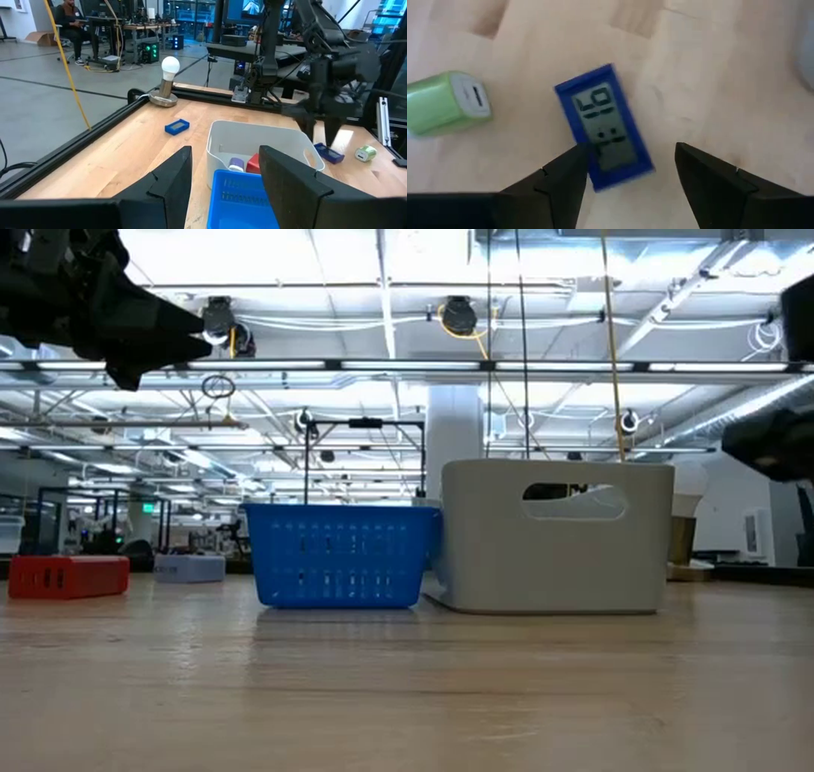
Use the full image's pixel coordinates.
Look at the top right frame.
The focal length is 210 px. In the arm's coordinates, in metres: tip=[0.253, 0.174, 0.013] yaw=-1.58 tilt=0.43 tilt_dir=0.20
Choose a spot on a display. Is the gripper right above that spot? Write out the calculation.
Display: pixel (605, 127)
Going straight down, the gripper lands at: (631, 150)
Error right in the picture ≈ -0.013 m
Error up in the picture ≈ 0.013 m
Picture right, in the arm's axes = (cos(yaw), sin(yaw)) = (cos(-1.58), sin(-1.58)) = (-0.009, -1.000)
Picture up, in the arm's axes = (-sin(yaw), cos(yaw)) = (1.000, -0.009)
Move = error right × picture right + error up × picture up = -0.013 × (-0.009, -1.000) + 0.013 × (1.000, -0.009) = (0.013, 0.013) m
New position = tip + move = (0.253, 0.174) + (0.013, 0.013) = (0.266, 0.187) m
Length of the move = √(0.013² + 0.013²) = 0.018 m
Lined up (within 0.02 m)? 0.018 < 0.02, so yes
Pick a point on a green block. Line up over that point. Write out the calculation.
Green block: pixel (448, 101)
Going straight down, the gripper lands at: (631, 150)
Error right in the picture ≈ -0.093 m
Error up in the picture ≈ 0.025 m
Picture right, in the arm's axes = (cos(yaw), sin(yaw)) = (cos(-1.58), sin(-1.58)) = (-0.009, -1.000)
Picture up, in the arm's axes = (-sin(yaw), cos(yaw)) = (1.000, -0.009)
Move = error right × picture right + error up × picture up = -0.093 × (-0.009, -1.000) + 0.025 × (1.000, -0.009) = (0.026, 0.093) m
New position = tip + move = (0.253, 0.174) + (0.026, 0.093) = (0.279, 0.267) m
Length of the move = √(0.026² + 0.093²) = 0.097 m
Lined up before the move (within 0.02 m)? 0.097 ≥ 0.02, so no
